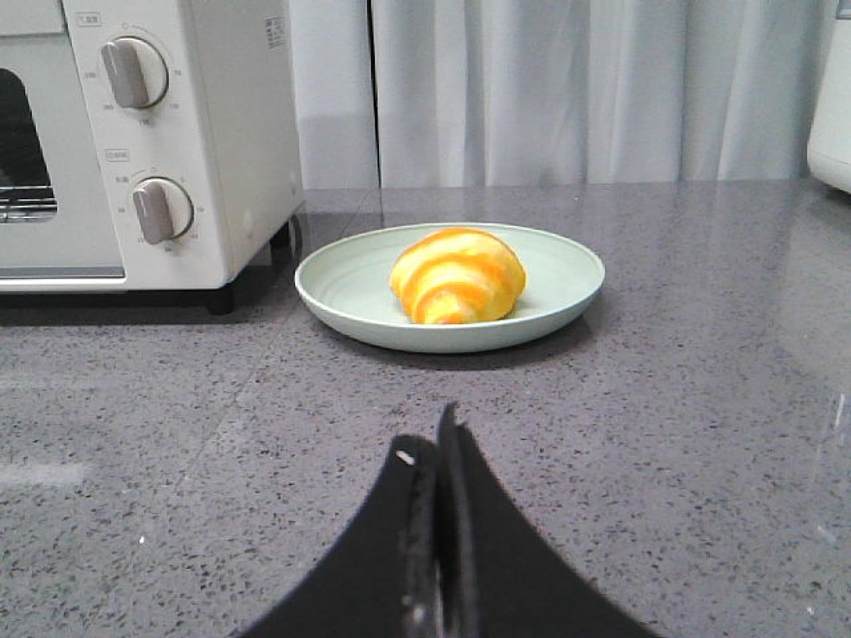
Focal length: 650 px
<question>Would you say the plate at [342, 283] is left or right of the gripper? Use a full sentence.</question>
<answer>To line up with the plate at [342, 283], the gripper must shift left.</answer>
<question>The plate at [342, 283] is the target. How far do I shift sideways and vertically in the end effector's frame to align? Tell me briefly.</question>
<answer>You'd move 2 inches to the left and 3 inches down.</answer>
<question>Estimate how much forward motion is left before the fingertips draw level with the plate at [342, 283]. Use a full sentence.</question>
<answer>The forward distance from the fingertips along the approach axis to the plate at [342, 283] is 13 inches.</answer>
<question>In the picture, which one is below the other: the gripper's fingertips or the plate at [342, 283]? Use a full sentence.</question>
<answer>The gripper's fingertips appear below the plate at [342, 283] in the picture.</answer>
